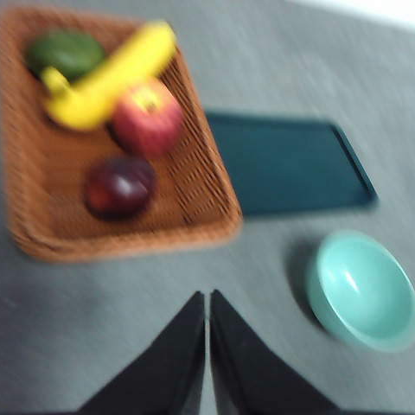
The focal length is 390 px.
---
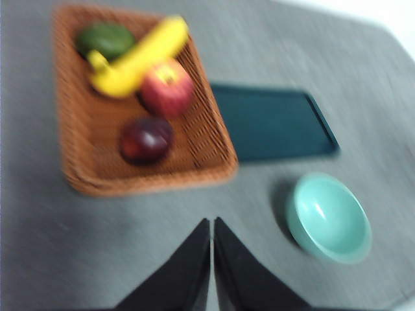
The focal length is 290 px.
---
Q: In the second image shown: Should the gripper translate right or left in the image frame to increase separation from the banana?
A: right
